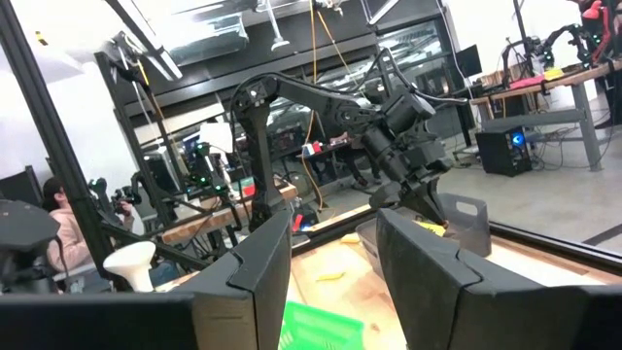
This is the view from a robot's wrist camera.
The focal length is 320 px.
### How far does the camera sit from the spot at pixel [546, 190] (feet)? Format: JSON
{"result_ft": 8.3}

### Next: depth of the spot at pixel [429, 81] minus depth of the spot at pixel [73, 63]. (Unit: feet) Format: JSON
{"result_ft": 4.8}

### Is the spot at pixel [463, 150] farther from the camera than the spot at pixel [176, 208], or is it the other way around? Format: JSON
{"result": "spot at pixel [463, 150]"}

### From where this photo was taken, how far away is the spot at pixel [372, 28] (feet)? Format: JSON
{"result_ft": 15.3}

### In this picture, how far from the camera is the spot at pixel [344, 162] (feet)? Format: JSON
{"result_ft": 15.3}

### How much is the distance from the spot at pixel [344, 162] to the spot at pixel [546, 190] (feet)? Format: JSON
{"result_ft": 8.4}

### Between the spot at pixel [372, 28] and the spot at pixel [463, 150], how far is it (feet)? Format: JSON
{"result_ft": 7.2}

